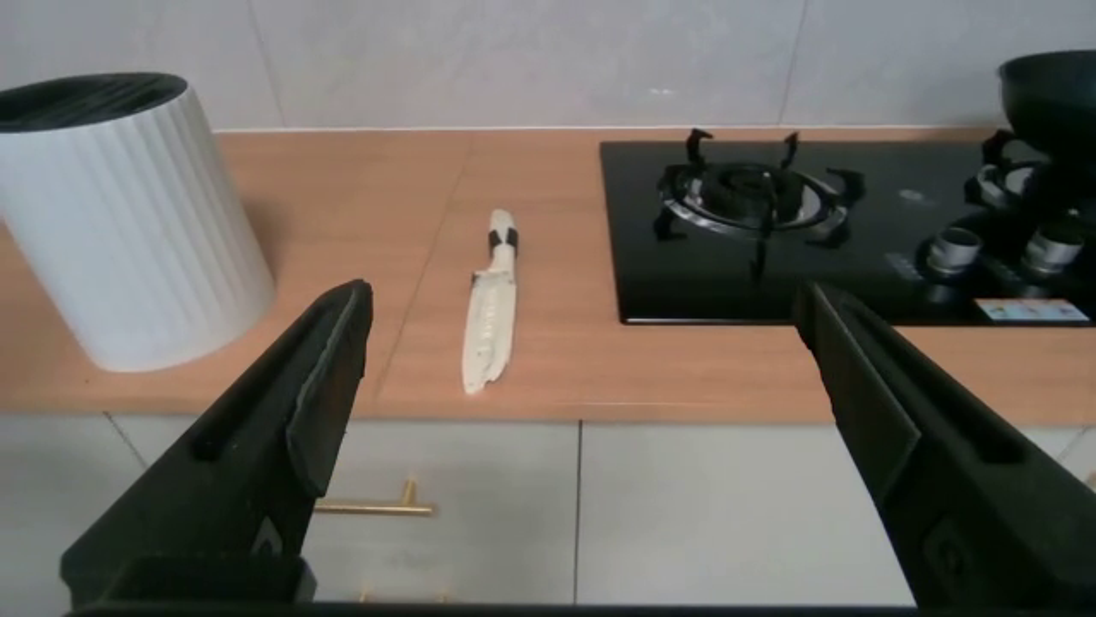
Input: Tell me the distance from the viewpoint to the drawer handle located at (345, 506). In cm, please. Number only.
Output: 54.8
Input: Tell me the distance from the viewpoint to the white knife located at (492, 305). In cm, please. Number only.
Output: 48.2
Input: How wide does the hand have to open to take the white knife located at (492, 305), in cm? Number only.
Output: 3.7
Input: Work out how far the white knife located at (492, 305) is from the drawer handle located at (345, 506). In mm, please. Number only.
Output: 256
